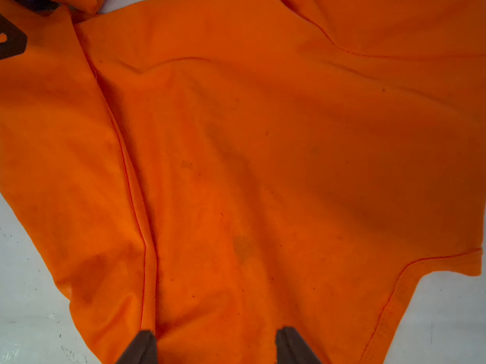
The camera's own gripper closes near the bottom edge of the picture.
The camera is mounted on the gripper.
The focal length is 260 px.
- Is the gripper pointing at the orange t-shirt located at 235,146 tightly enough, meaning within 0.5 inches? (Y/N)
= N.
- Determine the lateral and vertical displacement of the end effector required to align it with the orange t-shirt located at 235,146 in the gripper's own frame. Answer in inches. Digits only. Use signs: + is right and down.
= 0.7, -0.8
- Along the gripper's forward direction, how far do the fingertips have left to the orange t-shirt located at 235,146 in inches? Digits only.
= 6.3
